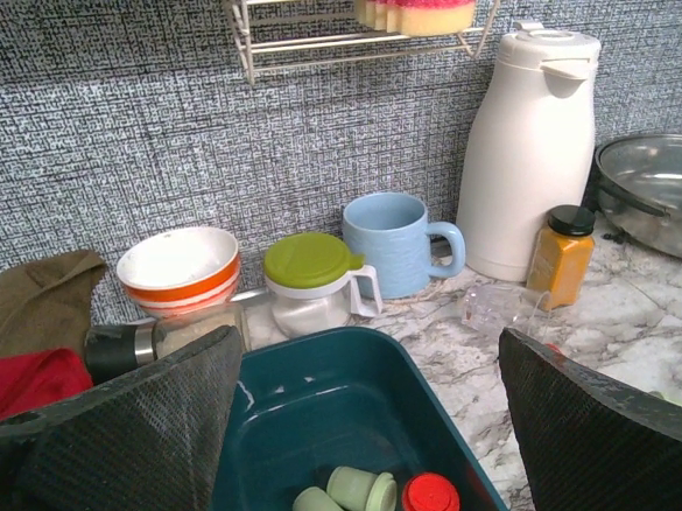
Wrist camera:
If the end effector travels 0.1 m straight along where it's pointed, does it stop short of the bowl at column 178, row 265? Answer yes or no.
yes

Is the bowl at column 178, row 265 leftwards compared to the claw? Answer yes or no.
yes

